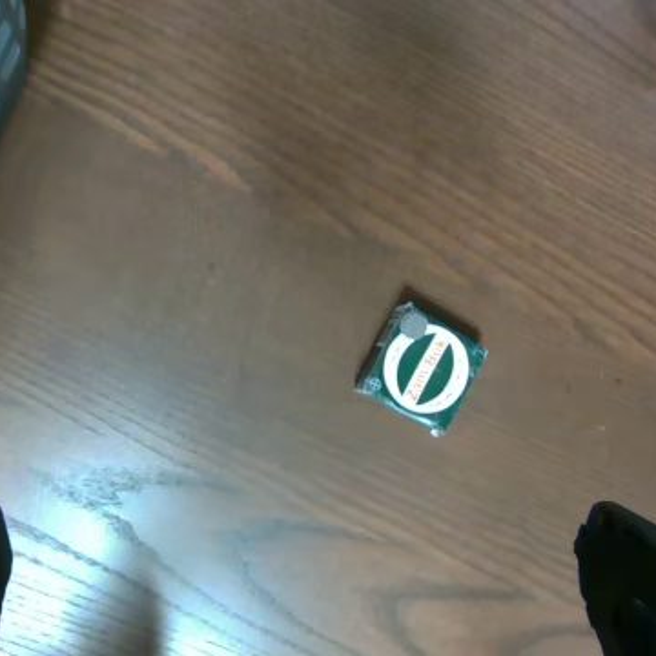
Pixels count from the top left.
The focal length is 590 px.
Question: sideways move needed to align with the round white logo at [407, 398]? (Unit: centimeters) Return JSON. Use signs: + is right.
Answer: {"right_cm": 7.5}

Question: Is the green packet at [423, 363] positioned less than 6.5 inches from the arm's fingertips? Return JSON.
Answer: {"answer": false}

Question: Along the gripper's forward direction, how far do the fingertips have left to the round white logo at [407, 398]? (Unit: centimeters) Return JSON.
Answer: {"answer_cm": 24.8}

